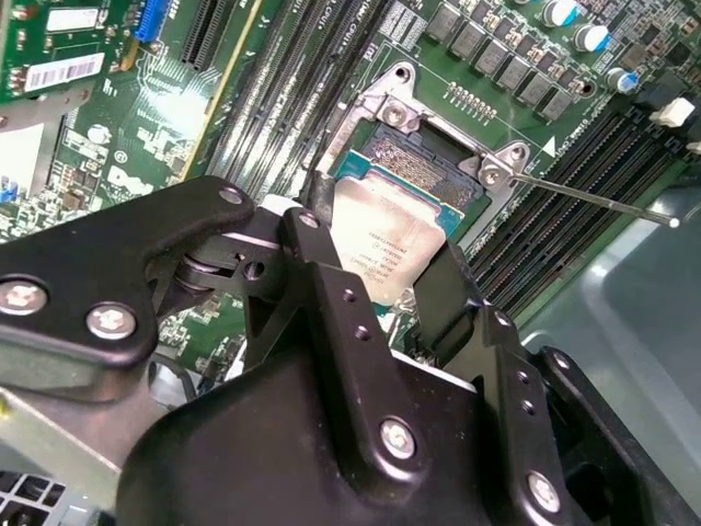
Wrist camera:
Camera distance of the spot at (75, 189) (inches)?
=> 7.5 in
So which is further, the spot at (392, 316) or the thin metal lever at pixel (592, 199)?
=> the spot at (392, 316)
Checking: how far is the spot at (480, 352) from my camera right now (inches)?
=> 4.3 in
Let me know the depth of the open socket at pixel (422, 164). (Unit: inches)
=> 6.9 in
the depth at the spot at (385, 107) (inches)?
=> 6.4 in
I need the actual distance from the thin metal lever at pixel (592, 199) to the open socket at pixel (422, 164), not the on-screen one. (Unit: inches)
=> 2.6 in
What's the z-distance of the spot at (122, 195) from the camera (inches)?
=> 7.5 in
